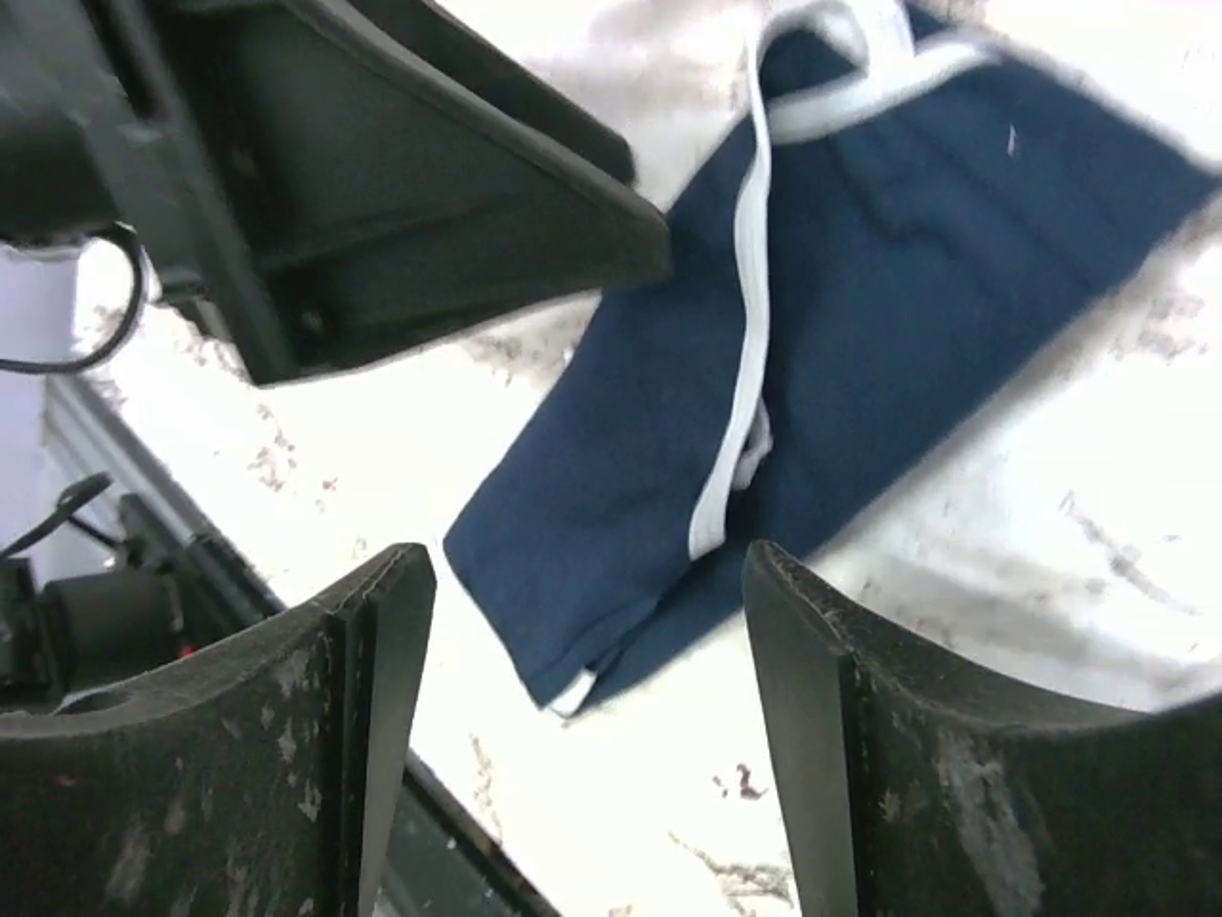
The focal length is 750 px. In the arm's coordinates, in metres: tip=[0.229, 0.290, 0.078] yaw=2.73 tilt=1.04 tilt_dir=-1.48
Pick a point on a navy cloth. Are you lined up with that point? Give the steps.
Navy cloth: at (951, 228)
Spot straight below the gripper: (708, 540)
Error right in the picture ≈ 0.055 m
Error up in the picture ≈ 0.066 m
Picture right, in the arm's axes = (cos(yaw), sin(yaw)) = (cos(2.73), sin(2.73)) = (-0.916, 0.400)
Picture up, in the arm's axes = (-sin(yaw), cos(yaw)) = (-0.400, -0.916)
Move = error right × picture right + error up × picture up = 0.055 × (-0.916, 0.400) + 0.066 × (-0.400, -0.916) = (-0.077, -0.038) m
Target = tip + move = (0.229, 0.290) + (-0.077, -0.038) = (0.152, 0.252) m
Distance to move = √((-0.077)² + (-0.038)²) = 0.086 m
Lined up (within 0.02 m)? 0.086 ≥ 0.02, so no
